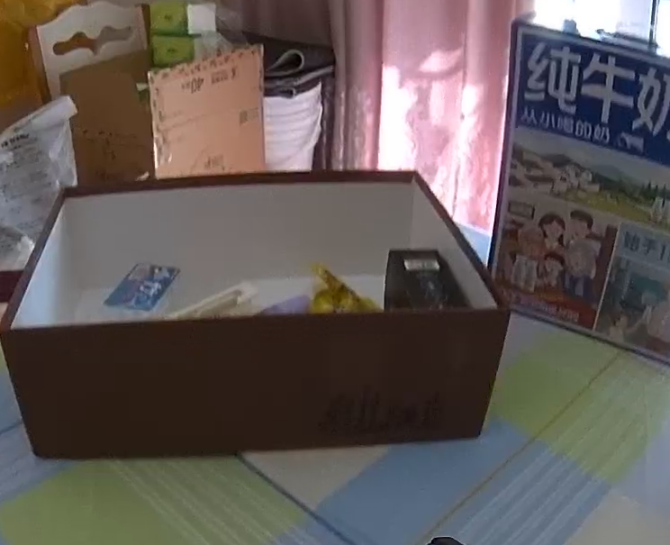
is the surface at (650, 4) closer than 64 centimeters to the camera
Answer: No
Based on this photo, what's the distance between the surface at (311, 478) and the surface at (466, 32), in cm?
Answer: 140.2
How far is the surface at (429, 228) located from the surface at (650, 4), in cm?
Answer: 126.1
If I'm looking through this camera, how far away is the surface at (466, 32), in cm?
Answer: 159.4
